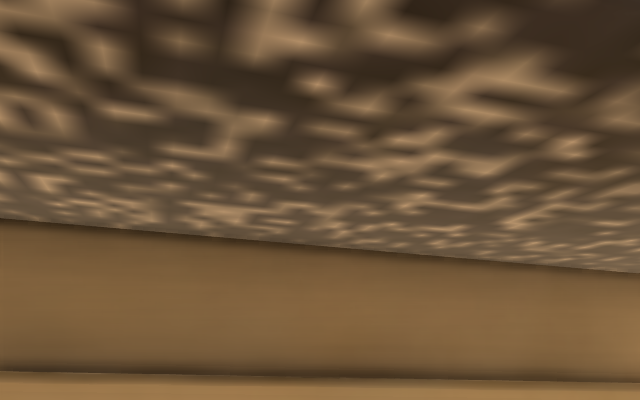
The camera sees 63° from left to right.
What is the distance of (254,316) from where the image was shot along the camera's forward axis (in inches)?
10.98

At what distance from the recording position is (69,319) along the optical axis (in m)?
0.254

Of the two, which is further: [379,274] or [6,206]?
[379,274]

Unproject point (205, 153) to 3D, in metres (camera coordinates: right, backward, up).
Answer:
(-0.036, -0.165, 0.015)

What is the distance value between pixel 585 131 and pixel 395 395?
163mm

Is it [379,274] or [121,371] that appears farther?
[379,274]

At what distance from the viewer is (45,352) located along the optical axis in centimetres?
24.7

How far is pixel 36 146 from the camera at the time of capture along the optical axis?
16.4 centimetres

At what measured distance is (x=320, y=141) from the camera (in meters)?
0.153

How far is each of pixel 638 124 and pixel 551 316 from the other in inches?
8.82

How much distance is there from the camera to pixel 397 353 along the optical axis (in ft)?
0.970

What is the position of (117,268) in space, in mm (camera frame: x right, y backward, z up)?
(-103, -266, -35)

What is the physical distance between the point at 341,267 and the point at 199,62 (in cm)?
20.2

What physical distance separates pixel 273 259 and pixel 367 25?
0.205 metres

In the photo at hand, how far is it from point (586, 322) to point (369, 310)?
14.9 centimetres

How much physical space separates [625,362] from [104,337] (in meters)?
0.314

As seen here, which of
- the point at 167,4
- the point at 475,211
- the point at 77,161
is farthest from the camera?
the point at 475,211

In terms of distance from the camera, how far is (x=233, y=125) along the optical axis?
144 millimetres

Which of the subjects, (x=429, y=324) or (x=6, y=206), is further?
(x=429, y=324)

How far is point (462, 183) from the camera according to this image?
0.612 ft

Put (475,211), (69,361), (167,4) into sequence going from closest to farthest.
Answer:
(167,4) < (475,211) < (69,361)

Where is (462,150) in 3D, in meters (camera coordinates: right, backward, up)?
(0.043, -0.157, 0.015)

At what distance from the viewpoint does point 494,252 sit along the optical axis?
30.4 cm
